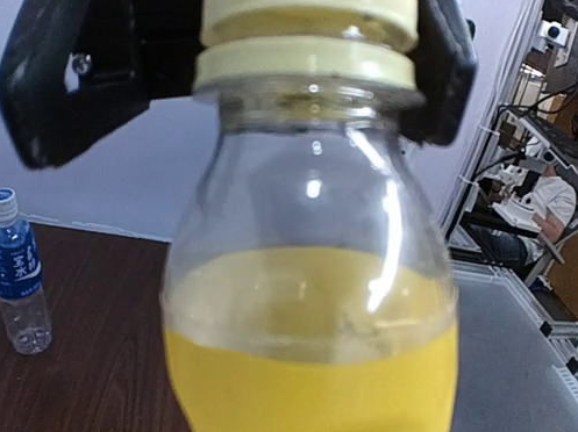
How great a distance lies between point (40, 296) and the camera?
386 mm

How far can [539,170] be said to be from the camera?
76.8 cm

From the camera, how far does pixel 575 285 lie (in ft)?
7.387

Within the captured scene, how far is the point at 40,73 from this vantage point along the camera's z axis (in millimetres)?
45

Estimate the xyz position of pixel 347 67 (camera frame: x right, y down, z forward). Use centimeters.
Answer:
(0.8, -2.0, 5.0)

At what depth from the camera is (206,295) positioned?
0.169 feet

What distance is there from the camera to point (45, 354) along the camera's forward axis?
40.9cm

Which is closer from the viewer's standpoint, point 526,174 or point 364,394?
point 364,394

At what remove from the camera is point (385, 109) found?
5.7cm

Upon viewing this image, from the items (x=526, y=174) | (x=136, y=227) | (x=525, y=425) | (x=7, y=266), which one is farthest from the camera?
(x=526, y=174)

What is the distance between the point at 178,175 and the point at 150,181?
0.181 ft

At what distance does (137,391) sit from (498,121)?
2.476 feet

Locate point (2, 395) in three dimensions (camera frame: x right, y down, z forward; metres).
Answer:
(-0.336, 0.197, 0.336)

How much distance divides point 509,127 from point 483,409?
1.741 ft

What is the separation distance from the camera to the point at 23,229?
351 mm

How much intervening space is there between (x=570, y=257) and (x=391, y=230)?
3.087 m

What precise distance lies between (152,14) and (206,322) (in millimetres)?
101

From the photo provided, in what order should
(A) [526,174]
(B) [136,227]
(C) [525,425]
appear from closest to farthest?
(C) [525,425] → (B) [136,227] → (A) [526,174]

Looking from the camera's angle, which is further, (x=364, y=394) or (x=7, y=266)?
(x=7, y=266)

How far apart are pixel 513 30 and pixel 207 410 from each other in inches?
32.20

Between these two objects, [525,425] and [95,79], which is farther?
[525,425]

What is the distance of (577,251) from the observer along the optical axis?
2288 mm

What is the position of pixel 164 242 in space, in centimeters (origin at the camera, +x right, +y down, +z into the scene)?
(-23.1, 4.6, 70.0)
